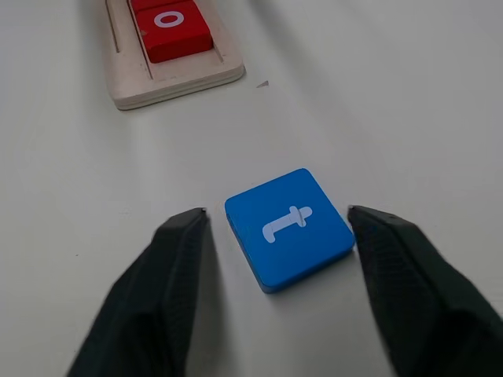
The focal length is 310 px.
0.7 inches wide hole, the blue block pass or not
Nope
